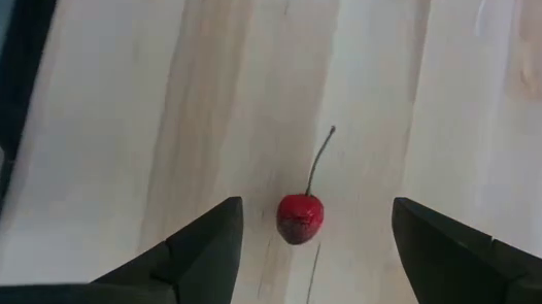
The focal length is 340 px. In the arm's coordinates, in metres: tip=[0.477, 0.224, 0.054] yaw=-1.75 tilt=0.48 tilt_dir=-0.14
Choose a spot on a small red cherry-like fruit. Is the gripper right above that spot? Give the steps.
Small red cherry-like fruit: pixel (300, 213)
Spot straight below the gripper: (319, 206)
Error right in the image ≈ -0.008 m
Error up in the image ≈ -0.004 m
Image right, in the arm's axes = (cos(yaw), sin(yaw)) = (cos(-1.75), sin(-1.75)) = (-0.178, -0.984)
Image up, in the arm's axes = (-sin(yaw), cos(yaw)) = (0.984, -0.178)
Move = error right × image right + error up × image up = -0.008 × (-0.178, -0.984) + (-0.004) × (0.984, -0.178) = (-0.003, 0.009) m
Target = tip + move = (0.477, 0.224) + (-0.003, 0.009) = (0.474, 0.233) m
Length of the move = √((-0.003)² + 0.009²) = 0.009 m
Lined up (within 0.02 m)? 0.009 < 0.02, so yes
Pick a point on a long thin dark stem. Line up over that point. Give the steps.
Long thin dark stem: pixel (332, 130)
Spot straight below the gripper: (319, 206)
Error right in the image ≈ 0.008 m
Error up in the image ≈ 0.037 m
Image right, in the arm's axes = (cos(yaw), sin(yaw)) = (cos(-1.75), sin(-1.75)) = (-0.178, -0.984)
Image up, in the arm's axes = (-sin(yaw), cos(yaw)) = (0.984, -0.178)
Move = error right × image right + error up × image up = 0.008 × (-0.178, -0.984) + 0.037 × (0.984, -0.178) = (0.035, -0.014) m
Target = tip + move = (0.477, 0.224) + (0.035, -0.014) = (0.512, 0.210) m
Length of the move = √(0.035² + (-0.014)²) = 0.038 m
Lined up before the move (within 0.02 m)? 0.038 ≥ 0.02, so no
